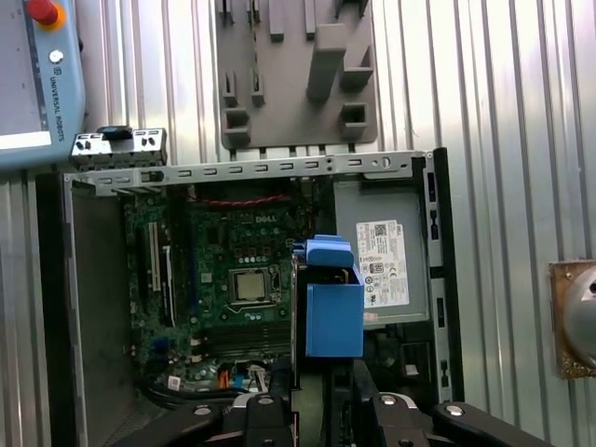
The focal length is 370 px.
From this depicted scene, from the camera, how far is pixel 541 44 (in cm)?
50.6

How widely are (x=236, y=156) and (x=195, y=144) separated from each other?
0.186 ft

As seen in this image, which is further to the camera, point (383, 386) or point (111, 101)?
point (111, 101)

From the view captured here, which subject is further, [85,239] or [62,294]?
[85,239]

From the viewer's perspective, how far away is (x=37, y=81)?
0.45 m

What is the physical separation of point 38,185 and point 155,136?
109mm

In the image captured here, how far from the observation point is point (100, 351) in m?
0.38

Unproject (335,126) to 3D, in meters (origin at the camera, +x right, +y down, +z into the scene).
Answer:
(0.050, -0.135, 0.488)

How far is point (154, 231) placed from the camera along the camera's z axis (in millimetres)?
454

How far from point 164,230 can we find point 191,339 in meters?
0.14

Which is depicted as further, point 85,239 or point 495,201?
point 495,201

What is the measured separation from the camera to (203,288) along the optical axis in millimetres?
468

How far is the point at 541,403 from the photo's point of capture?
498 mm

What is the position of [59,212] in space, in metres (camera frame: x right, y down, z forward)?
(-0.207, -0.013, 0.315)

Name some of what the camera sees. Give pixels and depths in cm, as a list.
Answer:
- grey power supply [382, 256]: 33.5 cm
- motherboard [238, 271]: 46.6 cm
- teach pendant [37, 79]: 45.0 cm
- disk [332, 304]: 12.4 cm

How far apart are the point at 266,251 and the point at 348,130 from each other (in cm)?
18.3

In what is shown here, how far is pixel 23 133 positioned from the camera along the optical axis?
1.480ft

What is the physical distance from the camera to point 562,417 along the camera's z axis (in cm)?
49.8
